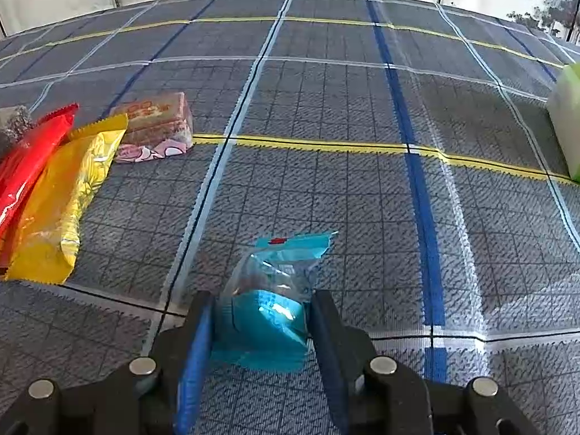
from the camera's view, the blue snack packet seen at (259, 321) is, relative to the yellow packet seen at (41, 247), on the right.
The side of the image the plaid cloth seen at (390, 123) must move toward to reach the yellow packet seen at (41, 247) is the left.
the depth move for the blue snack packet seen at (259, 321) to reach the plaid cloth seen at (390, 123), relative to the camera, is farther
Vertical direction in the photo, the yellow packet seen at (41, 247) to the plaid cloth seen at (390, 123): up.
